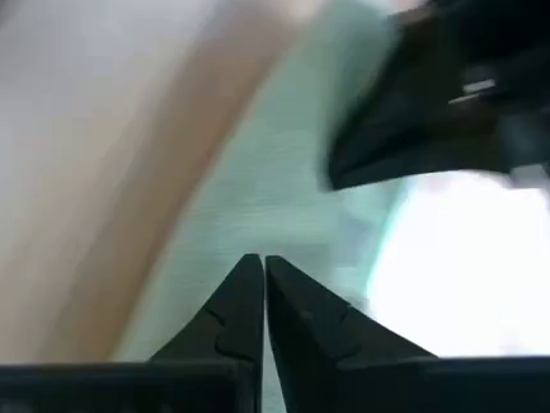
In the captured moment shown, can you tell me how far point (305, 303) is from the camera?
0.078 metres

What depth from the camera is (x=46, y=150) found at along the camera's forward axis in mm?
124

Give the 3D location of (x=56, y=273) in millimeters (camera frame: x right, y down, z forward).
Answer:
(-67, 21, 120)

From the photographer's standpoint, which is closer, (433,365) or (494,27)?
(433,365)

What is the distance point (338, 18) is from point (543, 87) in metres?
0.102

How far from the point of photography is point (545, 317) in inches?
14.24

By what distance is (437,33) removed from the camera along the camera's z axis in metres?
0.149

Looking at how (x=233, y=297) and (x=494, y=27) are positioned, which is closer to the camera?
(x=233, y=297)

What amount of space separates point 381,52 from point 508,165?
88 millimetres

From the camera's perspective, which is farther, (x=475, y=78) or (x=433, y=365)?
(x=475, y=78)

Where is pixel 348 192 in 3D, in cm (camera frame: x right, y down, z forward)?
(3.7, -0.7, 21.4)

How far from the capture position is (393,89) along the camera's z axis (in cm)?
16.7

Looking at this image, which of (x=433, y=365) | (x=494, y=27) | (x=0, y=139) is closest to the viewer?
(x=433, y=365)

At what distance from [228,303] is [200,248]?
2.98 inches

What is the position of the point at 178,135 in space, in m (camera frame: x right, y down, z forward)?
(-0.038, -0.028, 0.157)

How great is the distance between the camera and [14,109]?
0.391 ft

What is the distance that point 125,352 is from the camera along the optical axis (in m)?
0.129

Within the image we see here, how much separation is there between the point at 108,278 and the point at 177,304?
0.025m

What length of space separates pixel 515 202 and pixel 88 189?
0.347 metres

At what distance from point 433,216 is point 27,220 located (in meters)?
0.234

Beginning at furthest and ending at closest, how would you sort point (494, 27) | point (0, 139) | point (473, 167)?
point (473, 167) → point (494, 27) → point (0, 139)

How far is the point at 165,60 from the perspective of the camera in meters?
0.158

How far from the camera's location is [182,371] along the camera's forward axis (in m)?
0.033
